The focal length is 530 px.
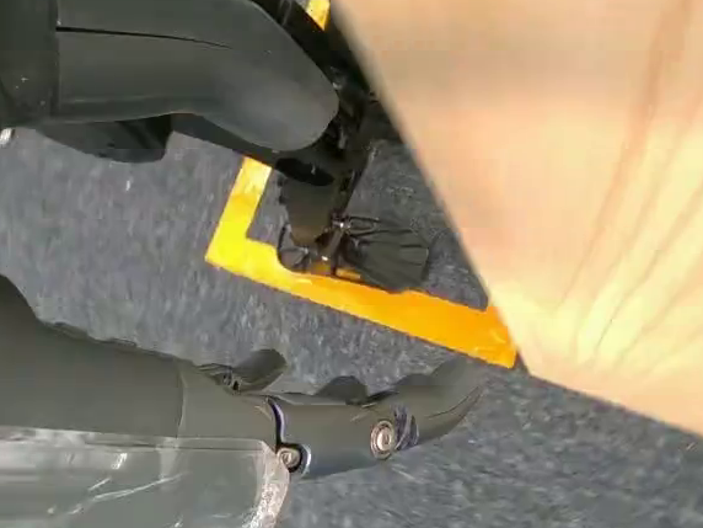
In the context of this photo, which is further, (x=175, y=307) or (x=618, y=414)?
(x=175, y=307)

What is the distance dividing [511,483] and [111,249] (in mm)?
807

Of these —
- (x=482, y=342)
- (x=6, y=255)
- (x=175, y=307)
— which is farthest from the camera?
(x=6, y=255)

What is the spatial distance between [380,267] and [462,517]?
34.6 cm

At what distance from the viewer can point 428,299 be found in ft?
2.474

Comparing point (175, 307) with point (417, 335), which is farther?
point (175, 307)

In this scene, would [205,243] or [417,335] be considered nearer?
[417,335]

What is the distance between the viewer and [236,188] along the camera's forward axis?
934 millimetres

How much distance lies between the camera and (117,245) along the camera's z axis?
1008 millimetres

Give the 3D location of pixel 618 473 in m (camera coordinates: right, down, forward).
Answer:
(0.312, 0.244, 0.619)

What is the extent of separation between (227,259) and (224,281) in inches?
1.52

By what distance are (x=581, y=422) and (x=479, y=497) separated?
6.18 inches

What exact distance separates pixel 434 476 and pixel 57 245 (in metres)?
0.863

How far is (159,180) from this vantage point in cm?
101.1

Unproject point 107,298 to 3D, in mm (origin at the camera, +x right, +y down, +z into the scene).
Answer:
(-456, 65, 981)

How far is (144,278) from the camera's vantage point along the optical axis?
3.151 feet

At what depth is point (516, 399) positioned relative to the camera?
2.228 feet

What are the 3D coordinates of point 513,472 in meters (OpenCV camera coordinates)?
(0.201, 0.259, 0.660)

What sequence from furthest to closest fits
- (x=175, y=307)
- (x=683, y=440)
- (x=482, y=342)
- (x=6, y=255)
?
(x=6, y=255) > (x=175, y=307) > (x=482, y=342) > (x=683, y=440)

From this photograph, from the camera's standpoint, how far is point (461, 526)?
0.667 m

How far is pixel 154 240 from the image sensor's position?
38.45 inches

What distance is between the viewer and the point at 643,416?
24.60 inches

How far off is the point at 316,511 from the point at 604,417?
0.400 metres
